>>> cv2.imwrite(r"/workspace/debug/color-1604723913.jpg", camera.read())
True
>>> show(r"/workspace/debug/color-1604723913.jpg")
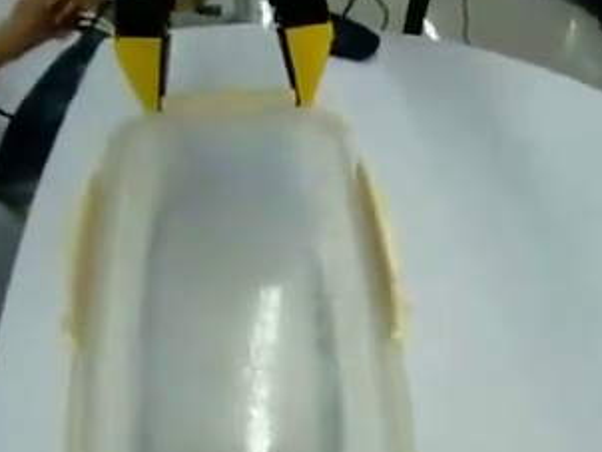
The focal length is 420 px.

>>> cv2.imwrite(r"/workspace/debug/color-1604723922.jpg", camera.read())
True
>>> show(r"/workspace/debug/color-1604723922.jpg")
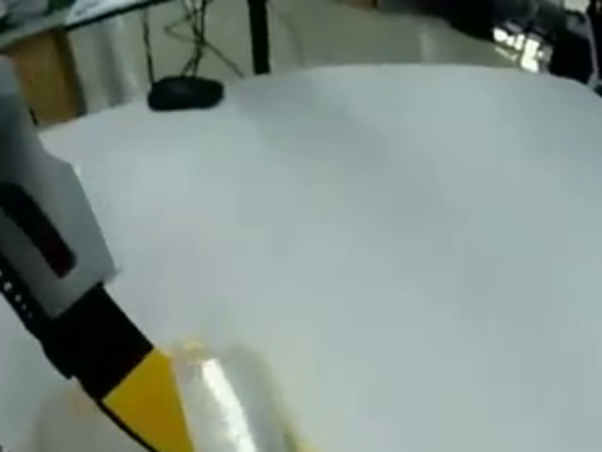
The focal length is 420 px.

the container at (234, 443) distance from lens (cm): 20.9
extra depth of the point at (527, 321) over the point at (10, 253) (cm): 20.5
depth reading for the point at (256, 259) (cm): 31.6
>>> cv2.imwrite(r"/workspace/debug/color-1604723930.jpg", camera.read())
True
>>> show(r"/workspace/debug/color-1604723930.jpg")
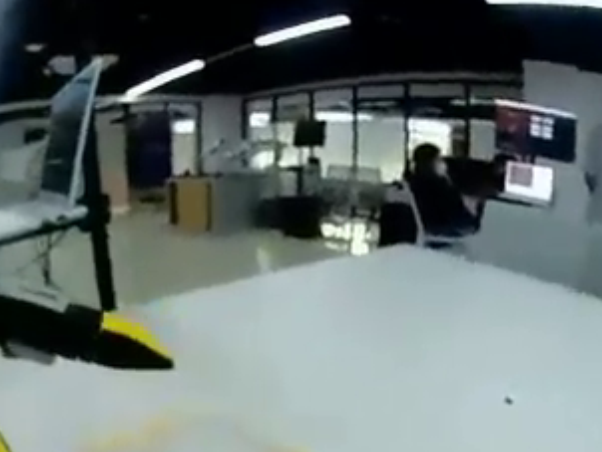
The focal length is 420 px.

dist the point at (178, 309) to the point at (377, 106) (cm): 517.9
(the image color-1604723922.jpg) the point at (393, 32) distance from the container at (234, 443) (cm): 400.0
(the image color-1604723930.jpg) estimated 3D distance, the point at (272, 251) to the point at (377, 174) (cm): 186.0
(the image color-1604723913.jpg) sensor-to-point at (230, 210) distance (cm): 21.2
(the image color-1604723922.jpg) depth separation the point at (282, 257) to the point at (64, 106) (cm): 133.3
